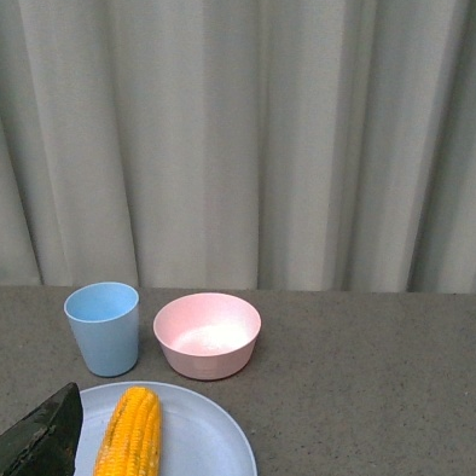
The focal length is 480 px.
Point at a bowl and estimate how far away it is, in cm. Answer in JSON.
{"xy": [208, 330], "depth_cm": 58.8}
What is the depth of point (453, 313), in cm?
63.4
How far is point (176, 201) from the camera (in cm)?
62.7
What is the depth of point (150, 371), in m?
0.537
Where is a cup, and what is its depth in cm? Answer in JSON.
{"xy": [105, 342], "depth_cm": 49.5}
